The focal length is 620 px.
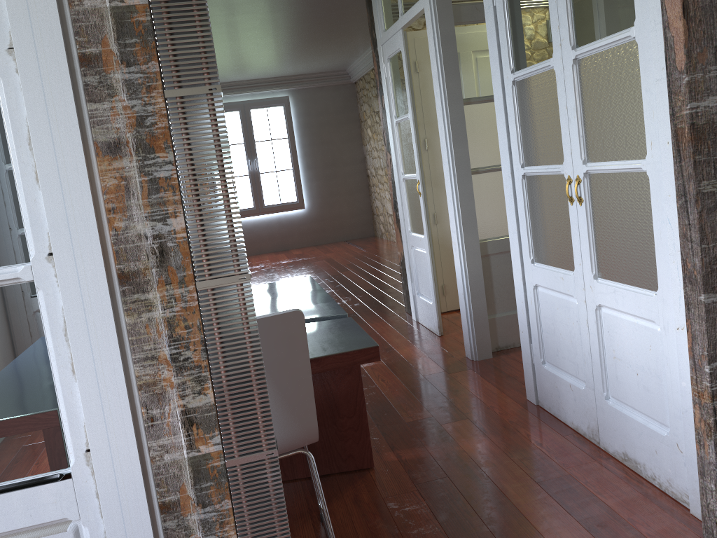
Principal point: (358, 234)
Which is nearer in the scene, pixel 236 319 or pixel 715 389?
pixel 236 319

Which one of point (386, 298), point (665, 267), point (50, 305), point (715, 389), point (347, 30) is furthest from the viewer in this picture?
point (347, 30)

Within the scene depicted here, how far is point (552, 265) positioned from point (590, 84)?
0.84 metres

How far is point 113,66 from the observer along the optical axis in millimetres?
1255

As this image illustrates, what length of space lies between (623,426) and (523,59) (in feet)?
5.17

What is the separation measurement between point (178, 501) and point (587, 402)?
1868 millimetres

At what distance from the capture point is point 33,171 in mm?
1259

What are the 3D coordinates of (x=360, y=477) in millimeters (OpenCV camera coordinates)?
(7, 1023, 2610)

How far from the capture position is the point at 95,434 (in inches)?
51.7

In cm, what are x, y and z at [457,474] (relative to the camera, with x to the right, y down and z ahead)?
(40, 98, 253)

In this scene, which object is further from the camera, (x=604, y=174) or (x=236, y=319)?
(x=604, y=174)

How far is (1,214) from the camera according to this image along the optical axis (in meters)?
1.27

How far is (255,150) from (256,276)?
3035 millimetres

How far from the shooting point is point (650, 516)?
6.83ft

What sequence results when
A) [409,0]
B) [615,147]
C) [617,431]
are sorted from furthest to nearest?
1. [409,0]
2. [617,431]
3. [615,147]

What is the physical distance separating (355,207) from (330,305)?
839 centimetres

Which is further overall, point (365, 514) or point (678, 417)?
point (365, 514)

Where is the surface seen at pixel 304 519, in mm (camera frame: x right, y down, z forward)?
(-206, 1080, 2350)

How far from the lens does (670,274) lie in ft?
6.56

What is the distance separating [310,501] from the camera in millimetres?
2468

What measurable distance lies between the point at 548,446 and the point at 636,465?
1.28ft

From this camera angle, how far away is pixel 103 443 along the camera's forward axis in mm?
1318

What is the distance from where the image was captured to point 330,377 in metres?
2.62
